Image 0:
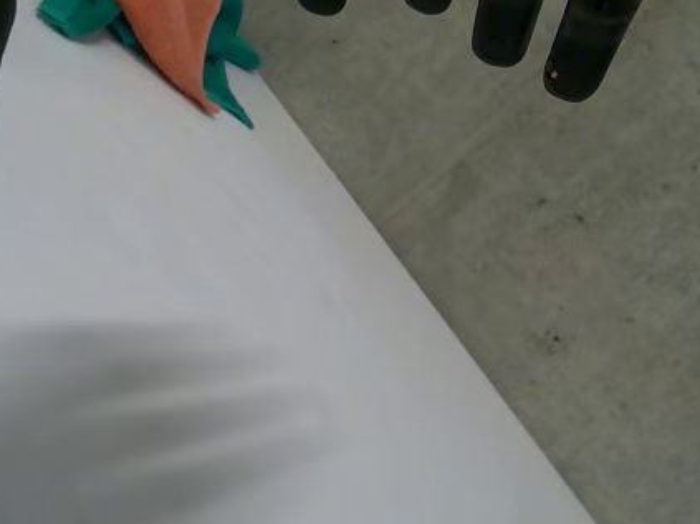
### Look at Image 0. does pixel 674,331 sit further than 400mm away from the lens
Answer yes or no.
Yes

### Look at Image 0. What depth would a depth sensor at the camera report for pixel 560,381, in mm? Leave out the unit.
642

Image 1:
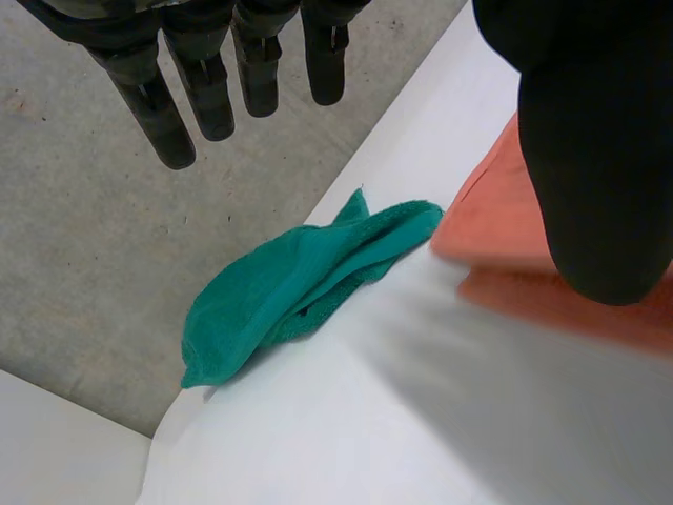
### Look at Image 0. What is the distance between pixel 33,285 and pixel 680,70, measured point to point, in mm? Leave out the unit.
594

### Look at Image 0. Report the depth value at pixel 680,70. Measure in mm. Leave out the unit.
615

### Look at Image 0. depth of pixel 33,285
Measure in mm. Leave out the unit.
244

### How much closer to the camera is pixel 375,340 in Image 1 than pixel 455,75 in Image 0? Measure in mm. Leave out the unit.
418

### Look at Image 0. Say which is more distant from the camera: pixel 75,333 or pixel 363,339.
pixel 363,339

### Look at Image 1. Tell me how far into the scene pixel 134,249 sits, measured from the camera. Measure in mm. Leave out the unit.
614

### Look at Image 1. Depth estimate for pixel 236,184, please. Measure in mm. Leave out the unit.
646

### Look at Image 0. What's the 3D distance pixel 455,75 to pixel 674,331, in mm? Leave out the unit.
333

